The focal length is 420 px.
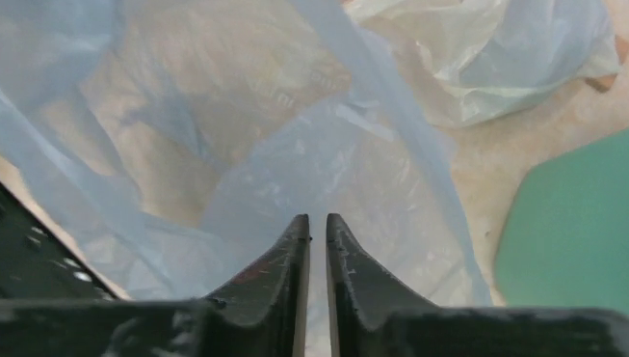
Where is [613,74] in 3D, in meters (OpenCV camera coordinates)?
(0.369, -0.128, 0.493)

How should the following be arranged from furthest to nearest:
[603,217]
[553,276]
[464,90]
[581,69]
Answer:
[581,69] > [464,90] > [553,276] > [603,217]

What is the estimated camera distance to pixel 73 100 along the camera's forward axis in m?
0.39

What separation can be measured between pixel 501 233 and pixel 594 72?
0.23 m

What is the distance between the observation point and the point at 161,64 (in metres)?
0.40

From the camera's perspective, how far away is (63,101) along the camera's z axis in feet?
1.26

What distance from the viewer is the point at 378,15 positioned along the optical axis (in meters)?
0.31

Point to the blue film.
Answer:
(209,122)

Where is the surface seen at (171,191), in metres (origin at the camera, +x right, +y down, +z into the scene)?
(-0.136, 0.012, 0.403)

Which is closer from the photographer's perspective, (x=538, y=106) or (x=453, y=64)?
(x=453, y=64)

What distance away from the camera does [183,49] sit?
15.67 inches

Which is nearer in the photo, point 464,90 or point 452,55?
point 452,55

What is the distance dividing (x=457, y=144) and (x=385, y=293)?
425 mm

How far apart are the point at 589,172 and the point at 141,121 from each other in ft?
1.33

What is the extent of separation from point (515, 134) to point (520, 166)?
38 mm

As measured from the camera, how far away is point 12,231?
1.337 feet

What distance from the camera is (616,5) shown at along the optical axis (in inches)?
20.87

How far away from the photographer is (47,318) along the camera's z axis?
3.4cm
